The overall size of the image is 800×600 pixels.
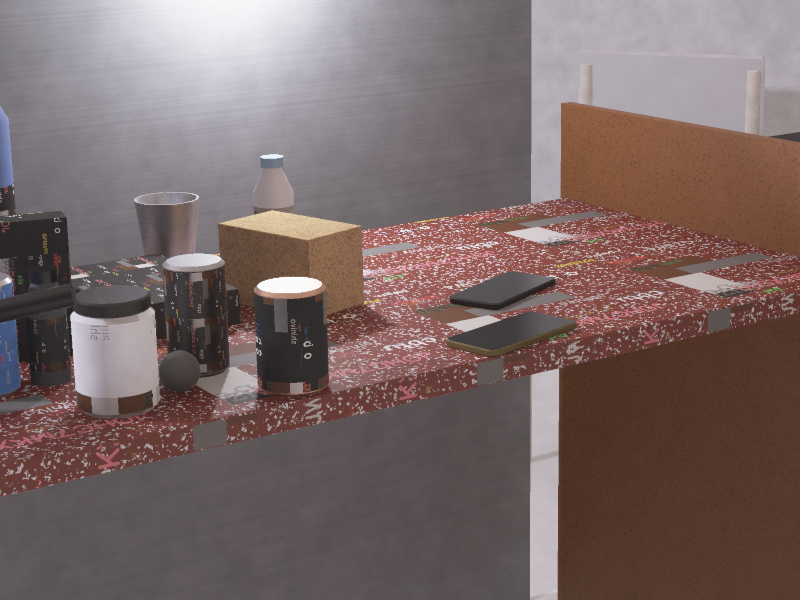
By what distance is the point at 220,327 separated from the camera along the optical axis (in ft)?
5.729

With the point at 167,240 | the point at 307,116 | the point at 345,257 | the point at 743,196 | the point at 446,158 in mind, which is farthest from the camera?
the point at 446,158

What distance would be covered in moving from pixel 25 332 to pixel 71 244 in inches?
19.61

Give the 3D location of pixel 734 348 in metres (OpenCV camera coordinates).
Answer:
(0.478, 0.069, 2.350)

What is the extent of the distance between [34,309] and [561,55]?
9.100 feet

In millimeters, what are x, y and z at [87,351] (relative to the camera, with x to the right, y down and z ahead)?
(-305, 50, 1608)

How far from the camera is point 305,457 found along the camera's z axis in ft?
8.491

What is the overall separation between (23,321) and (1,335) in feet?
0.421

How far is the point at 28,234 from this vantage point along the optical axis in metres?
1.785

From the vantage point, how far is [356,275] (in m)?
2.007

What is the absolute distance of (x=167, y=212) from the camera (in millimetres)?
2126

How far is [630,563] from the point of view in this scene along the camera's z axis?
2.630 m

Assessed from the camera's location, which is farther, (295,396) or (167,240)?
(167,240)

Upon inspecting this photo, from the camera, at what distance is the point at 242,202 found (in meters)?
2.429

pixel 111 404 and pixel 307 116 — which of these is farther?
pixel 307 116

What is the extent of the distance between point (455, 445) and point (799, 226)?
780 mm

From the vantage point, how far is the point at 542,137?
4226mm
